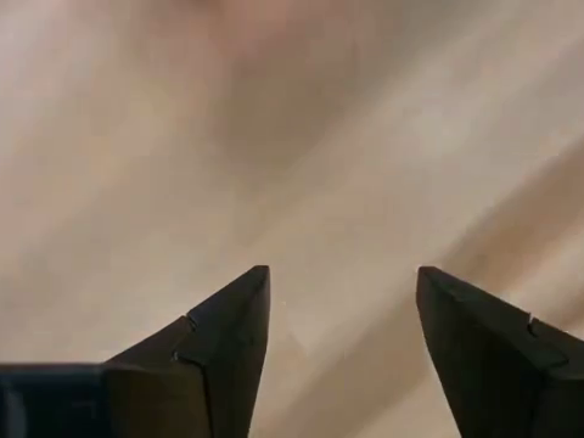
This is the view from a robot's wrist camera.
camera proximity the spot at (16, 69) vs the spot at (451, 397): the spot at (451, 397)
the spot at (252, 374) depth (from camera): 88 mm
spatial distance the spot at (467, 349) to the spot at (252, 374): 46 mm
deeper object, the spot at (467, 349) vs the spot at (286, 302): the spot at (286, 302)
the spot at (455, 161) depth from viewpoint: 204 mm
direct distance the spot at (455, 161)–the spot at (286, 302): 116 mm
the spot at (31, 275) distance to camera: 200 mm
